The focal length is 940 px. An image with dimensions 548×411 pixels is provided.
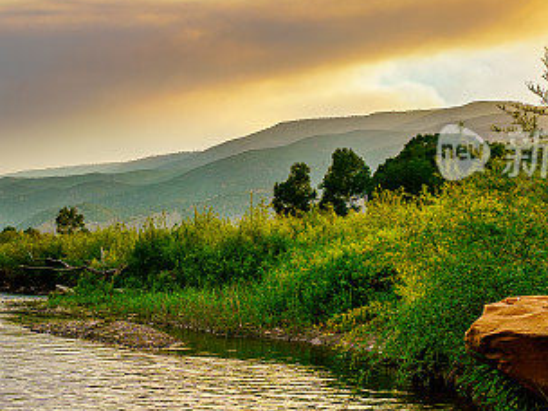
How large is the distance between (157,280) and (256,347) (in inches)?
791

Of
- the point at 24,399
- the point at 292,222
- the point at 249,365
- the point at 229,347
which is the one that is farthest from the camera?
the point at 292,222

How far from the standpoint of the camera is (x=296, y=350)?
35.9 metres

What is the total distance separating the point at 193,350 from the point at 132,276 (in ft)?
77.9

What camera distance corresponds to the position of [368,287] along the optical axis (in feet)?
129

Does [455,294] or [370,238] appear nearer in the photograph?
[455,294]

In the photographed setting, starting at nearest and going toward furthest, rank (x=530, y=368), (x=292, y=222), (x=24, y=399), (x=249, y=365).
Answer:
(x=530, y=368)
(x=24, y=399)
(x=249, y=365)
(x=292, y=222)

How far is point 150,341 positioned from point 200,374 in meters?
8.72

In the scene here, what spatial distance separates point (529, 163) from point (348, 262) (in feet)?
51.6

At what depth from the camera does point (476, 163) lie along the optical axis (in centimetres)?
2724

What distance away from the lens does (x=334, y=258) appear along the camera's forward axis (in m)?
39.4

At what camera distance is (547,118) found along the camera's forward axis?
74.4 feet

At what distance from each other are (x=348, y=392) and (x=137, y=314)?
82.2ft

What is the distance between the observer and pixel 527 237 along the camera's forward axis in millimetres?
22112

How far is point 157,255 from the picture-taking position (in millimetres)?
57565

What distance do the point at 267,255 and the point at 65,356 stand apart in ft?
68.4

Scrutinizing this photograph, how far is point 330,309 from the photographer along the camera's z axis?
40208 millimetres

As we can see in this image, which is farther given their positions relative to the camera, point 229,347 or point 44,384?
point 229,347

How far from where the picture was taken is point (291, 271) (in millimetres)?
42147

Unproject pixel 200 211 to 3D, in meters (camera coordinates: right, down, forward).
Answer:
(-4.62, 0.41, 59.15)

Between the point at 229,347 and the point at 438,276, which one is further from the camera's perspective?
the point at 229,347

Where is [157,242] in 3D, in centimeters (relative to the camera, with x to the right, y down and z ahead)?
(-714, 228, 5755)

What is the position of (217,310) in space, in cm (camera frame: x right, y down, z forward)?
(-273, 493, 4467)
